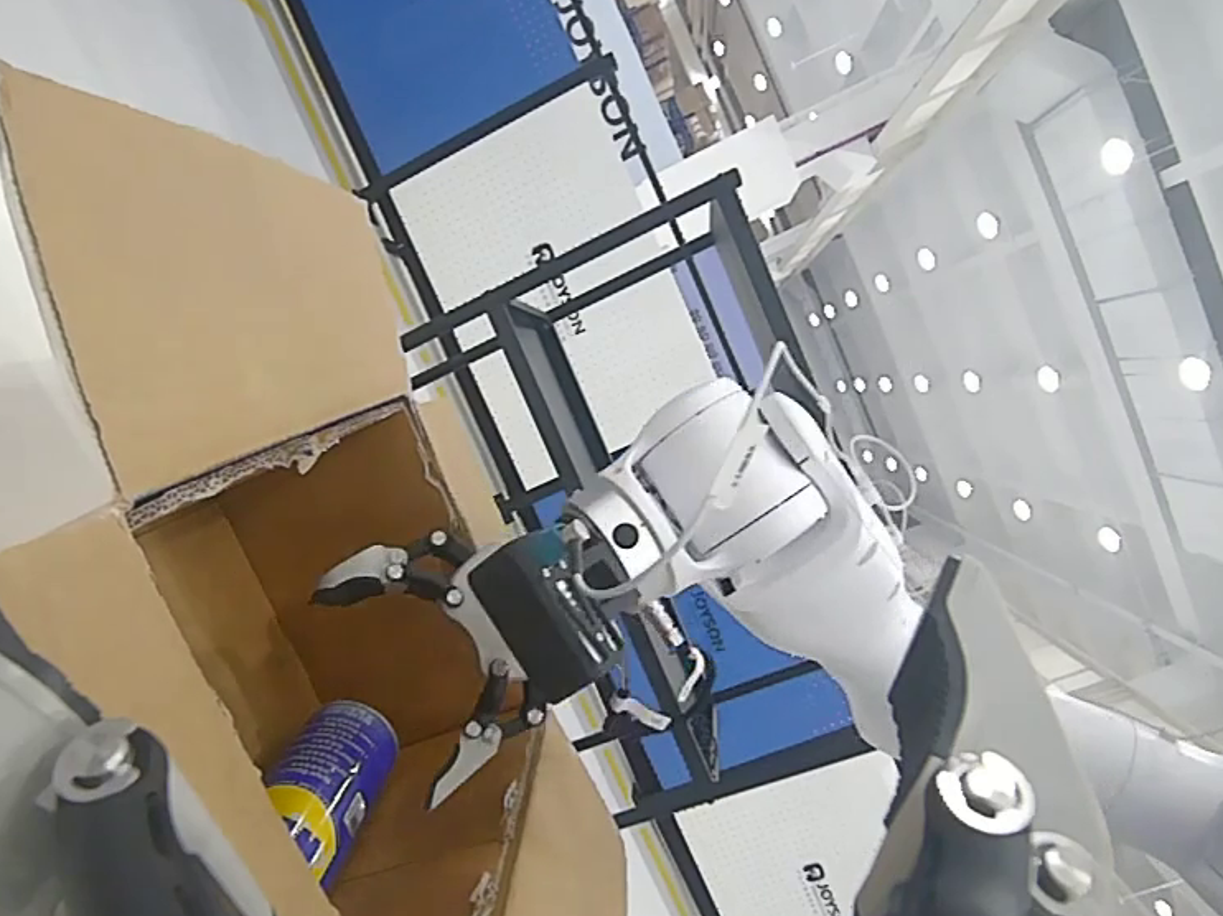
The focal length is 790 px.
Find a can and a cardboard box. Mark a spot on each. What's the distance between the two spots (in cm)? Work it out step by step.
Can: pixel (330, 775), depth ≈ 43.1 cm
Cardboard box: pixel (213, 292), depth ≈ 28.0 cm
Offset across the image ≈ 21.9 cm
Depth offset = 43.1 - 28.0 = 15.1 cm
Total distance = √(offset across the image² + depth offset²) = √(21.9² + 15.1²) = 26.6 cm
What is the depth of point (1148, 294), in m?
4.46
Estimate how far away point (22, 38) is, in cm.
161.4
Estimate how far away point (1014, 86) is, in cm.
453.1
